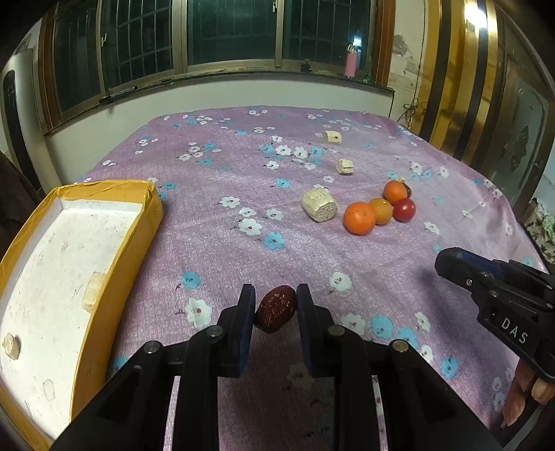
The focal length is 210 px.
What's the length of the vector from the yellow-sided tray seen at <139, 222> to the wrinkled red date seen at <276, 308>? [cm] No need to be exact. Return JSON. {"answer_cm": 14}
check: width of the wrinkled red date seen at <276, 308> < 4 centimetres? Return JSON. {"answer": true}
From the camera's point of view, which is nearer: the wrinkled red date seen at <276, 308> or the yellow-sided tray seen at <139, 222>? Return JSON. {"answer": "wrinkled red date"}
